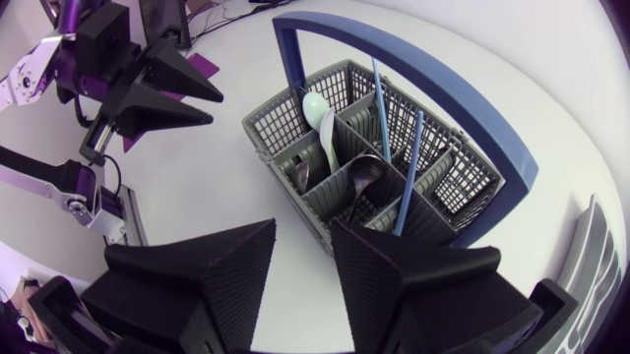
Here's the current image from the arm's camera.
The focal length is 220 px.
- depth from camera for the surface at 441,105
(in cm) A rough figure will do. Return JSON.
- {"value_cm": 8}
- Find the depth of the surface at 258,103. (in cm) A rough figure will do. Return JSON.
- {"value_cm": 42}
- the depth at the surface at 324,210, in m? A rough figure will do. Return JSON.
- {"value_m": 0.22}
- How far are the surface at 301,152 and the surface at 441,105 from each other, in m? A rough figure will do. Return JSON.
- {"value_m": 0.16}
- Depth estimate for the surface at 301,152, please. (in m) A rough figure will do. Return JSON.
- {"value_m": 0.22}
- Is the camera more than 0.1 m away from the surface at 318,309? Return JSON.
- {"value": true}
